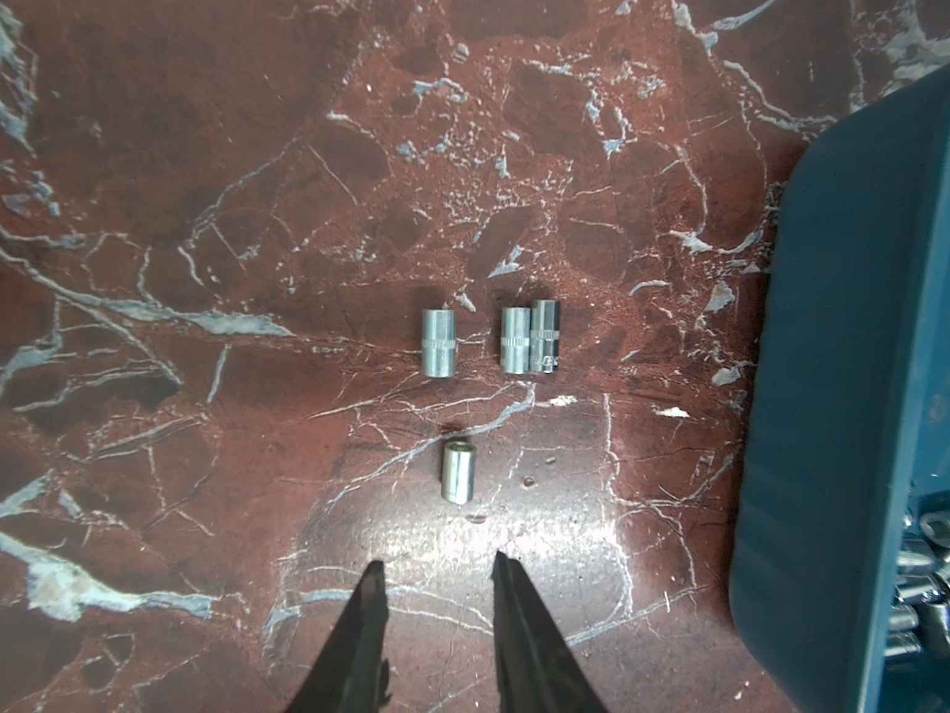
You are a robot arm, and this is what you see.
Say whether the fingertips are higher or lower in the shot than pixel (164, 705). The fingertips are higher in the shot.
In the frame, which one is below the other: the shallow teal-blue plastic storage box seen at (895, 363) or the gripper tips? The gripper tips appear below the shallow teal-blue plastic storage box seen at (895, 363) in the frame.
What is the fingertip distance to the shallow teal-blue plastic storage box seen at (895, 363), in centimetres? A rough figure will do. Around 13 cm, I'd say.
